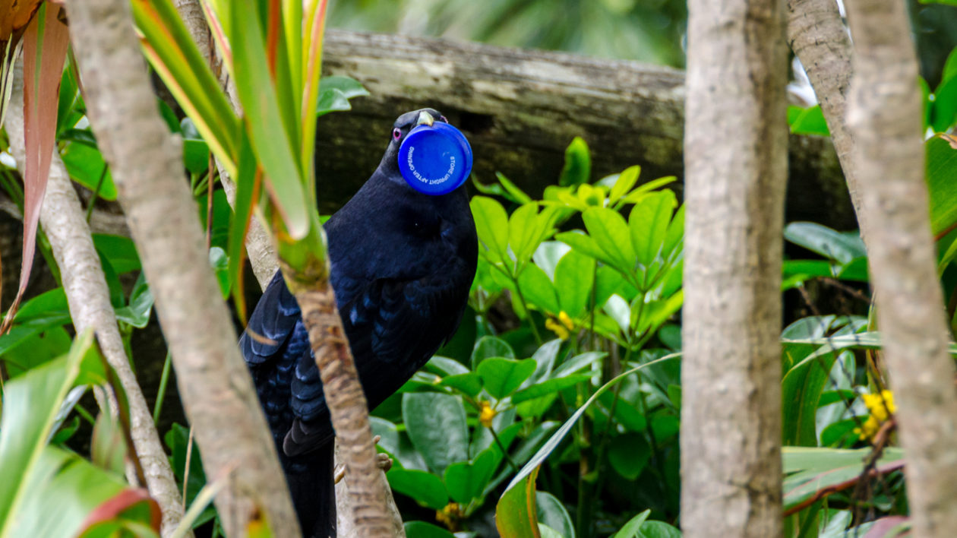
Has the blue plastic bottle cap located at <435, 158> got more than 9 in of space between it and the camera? Yep
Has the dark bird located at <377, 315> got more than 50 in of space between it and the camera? Nope
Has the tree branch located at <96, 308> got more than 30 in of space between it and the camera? Nope
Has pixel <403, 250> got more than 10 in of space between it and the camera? Yep
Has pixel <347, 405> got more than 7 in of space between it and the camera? Yep
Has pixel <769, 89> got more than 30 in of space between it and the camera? Nope
